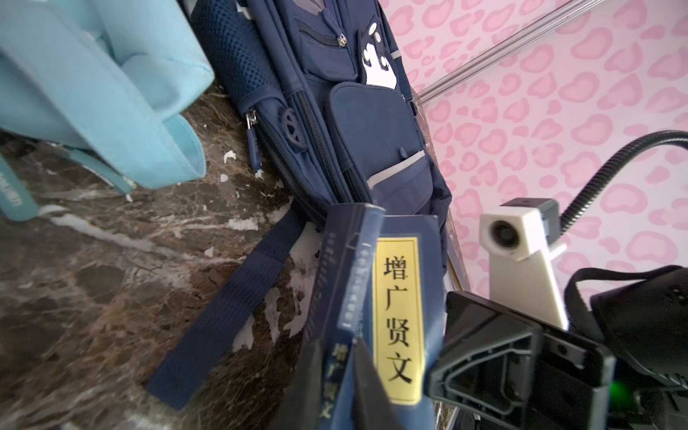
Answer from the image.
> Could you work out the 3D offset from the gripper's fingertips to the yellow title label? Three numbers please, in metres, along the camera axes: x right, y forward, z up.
(0.041, 0.046, -0.004)
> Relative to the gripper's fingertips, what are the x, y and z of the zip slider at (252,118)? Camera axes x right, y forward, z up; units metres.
(-0.062, 0.086, 0.118)
